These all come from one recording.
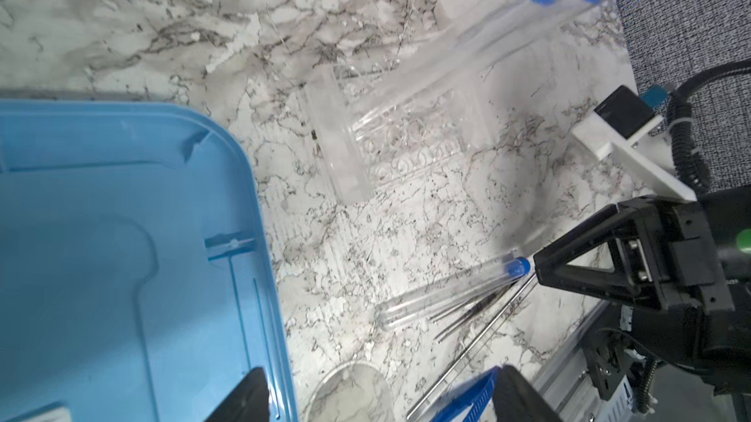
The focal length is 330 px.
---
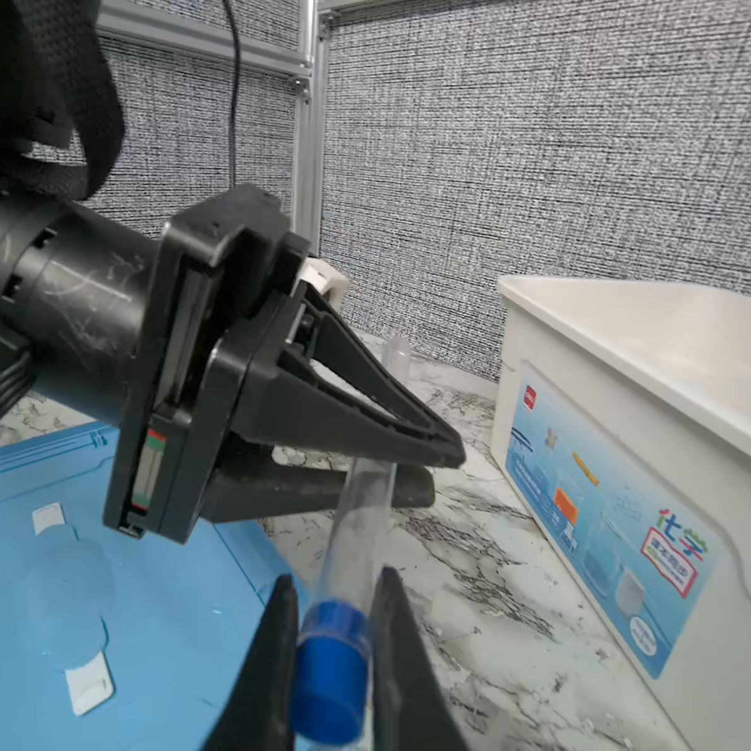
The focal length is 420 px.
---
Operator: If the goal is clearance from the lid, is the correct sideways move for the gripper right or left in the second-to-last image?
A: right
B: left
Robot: A
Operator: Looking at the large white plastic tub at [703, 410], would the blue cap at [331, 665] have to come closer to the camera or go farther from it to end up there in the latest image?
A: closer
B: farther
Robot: B
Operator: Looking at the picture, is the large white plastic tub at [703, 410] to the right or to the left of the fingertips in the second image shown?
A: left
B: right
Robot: B
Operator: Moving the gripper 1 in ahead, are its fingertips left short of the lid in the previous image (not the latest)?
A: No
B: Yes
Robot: B
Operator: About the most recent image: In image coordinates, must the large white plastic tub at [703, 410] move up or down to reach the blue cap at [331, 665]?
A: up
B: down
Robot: B
